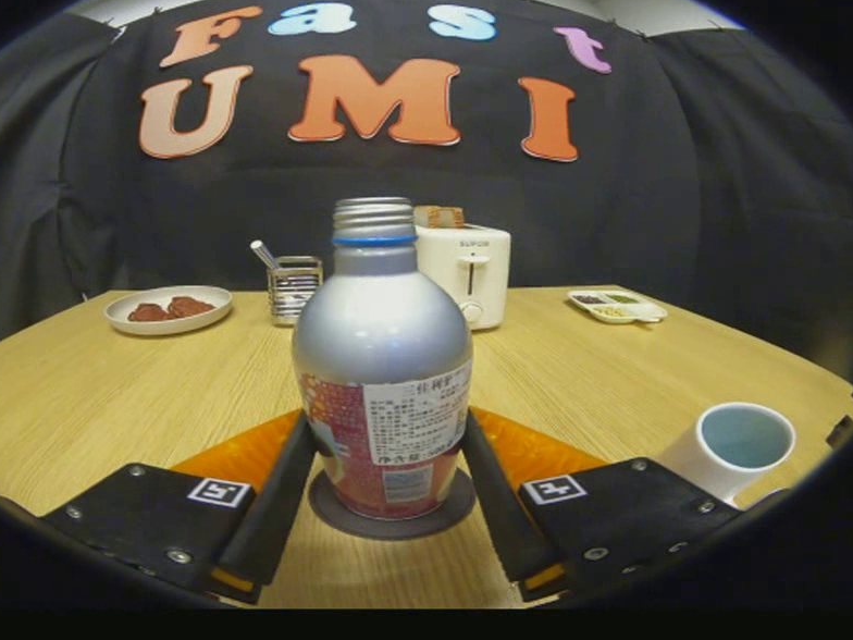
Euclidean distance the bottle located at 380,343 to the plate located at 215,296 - 0.562 m
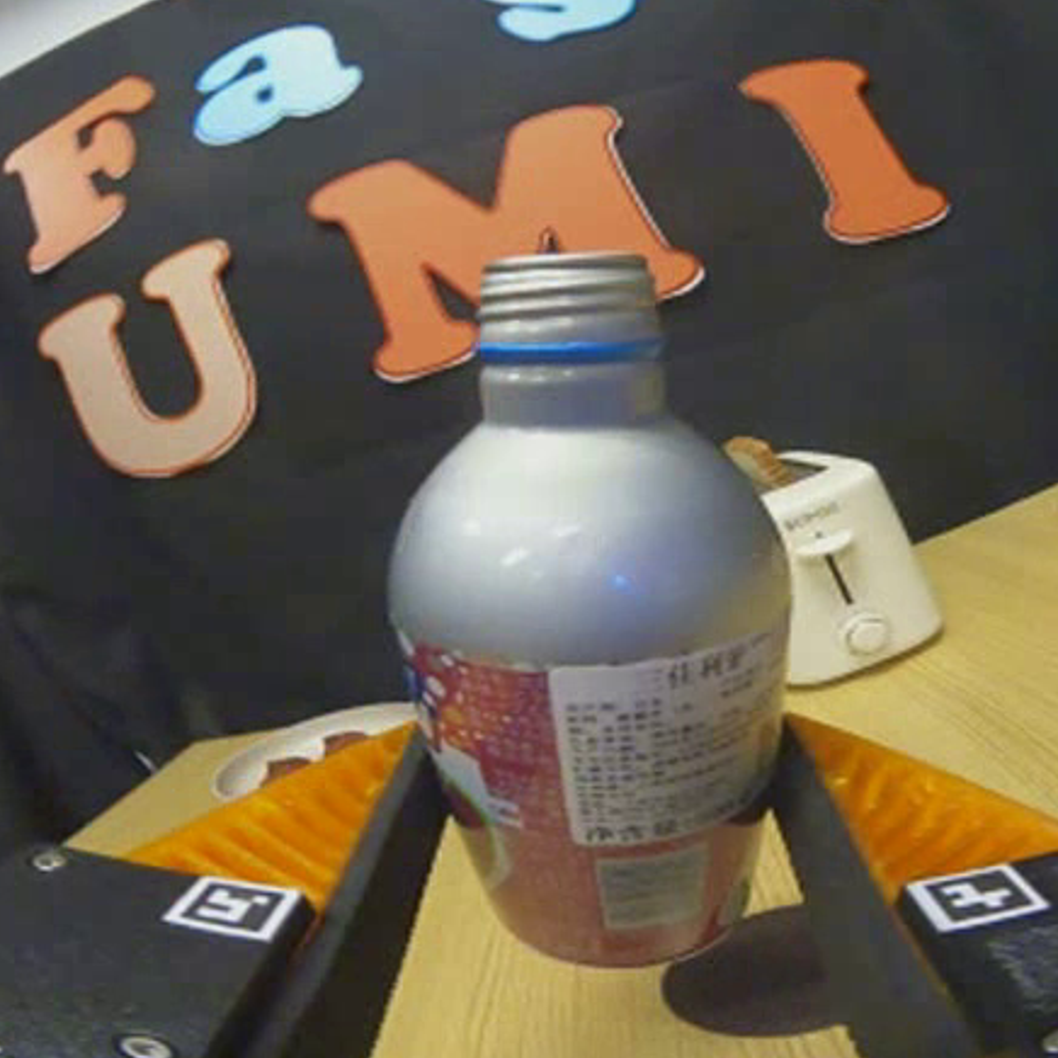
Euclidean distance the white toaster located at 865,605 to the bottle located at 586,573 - 0.429 m
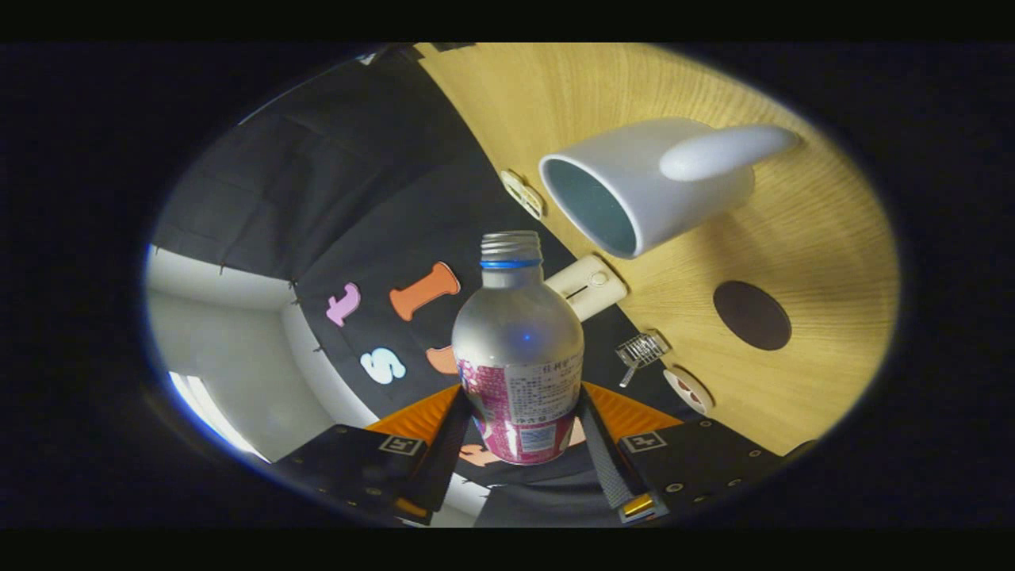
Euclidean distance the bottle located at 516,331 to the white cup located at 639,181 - 0.084 m
